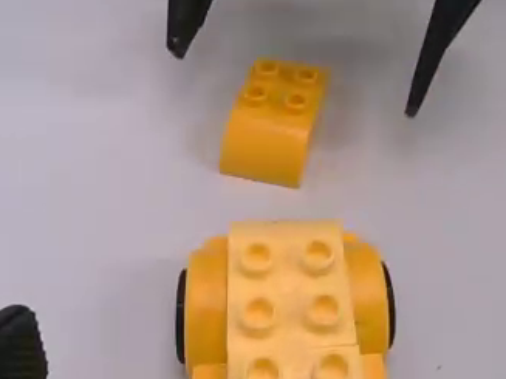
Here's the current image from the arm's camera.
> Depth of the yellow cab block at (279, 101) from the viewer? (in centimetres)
Around 23.5 centimetres
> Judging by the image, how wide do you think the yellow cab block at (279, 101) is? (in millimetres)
Around 31 millimetres
